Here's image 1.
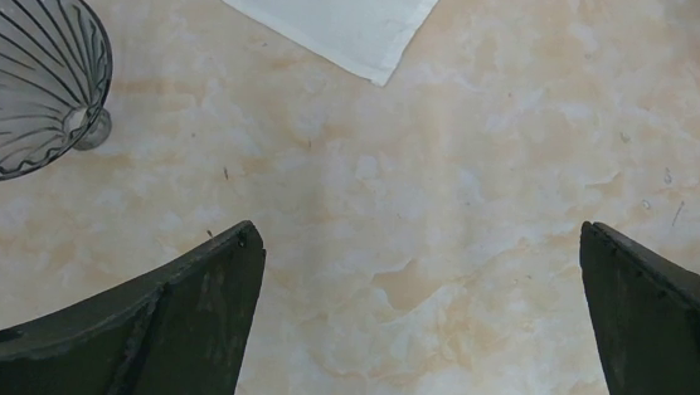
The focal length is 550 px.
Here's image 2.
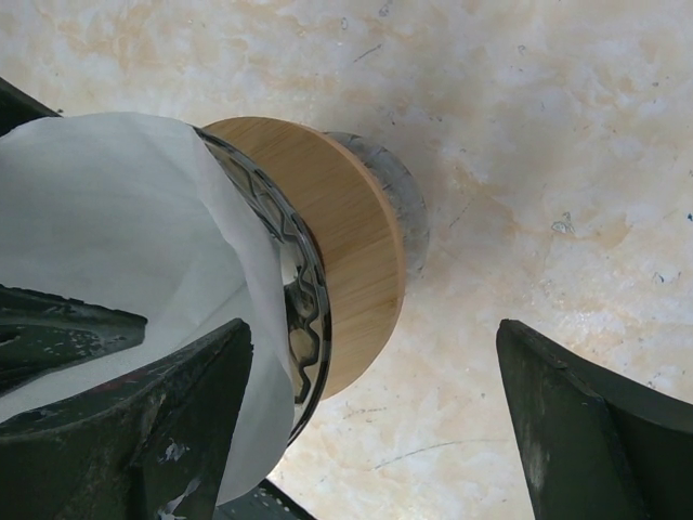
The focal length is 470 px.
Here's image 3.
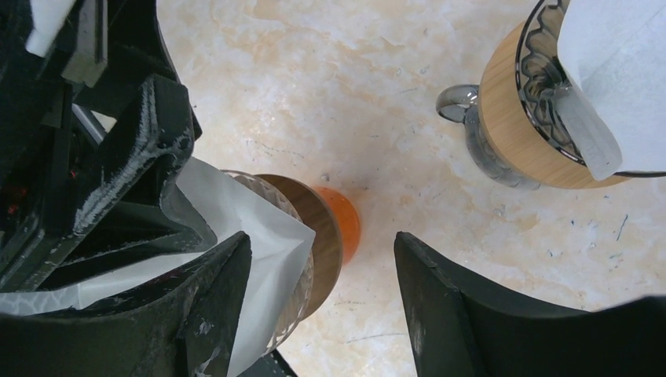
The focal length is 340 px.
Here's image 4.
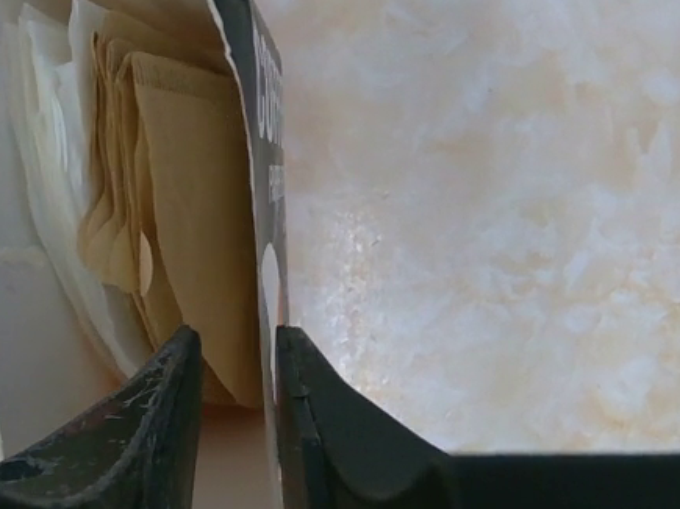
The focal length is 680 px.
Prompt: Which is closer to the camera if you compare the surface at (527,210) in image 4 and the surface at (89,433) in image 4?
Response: The surface at (89,433) in image 4

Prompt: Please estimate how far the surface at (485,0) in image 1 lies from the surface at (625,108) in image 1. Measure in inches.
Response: 4.9 inches

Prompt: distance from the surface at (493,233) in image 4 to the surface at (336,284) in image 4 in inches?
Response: 2.6 inches

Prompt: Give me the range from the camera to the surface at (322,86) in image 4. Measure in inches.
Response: 10.4 inches

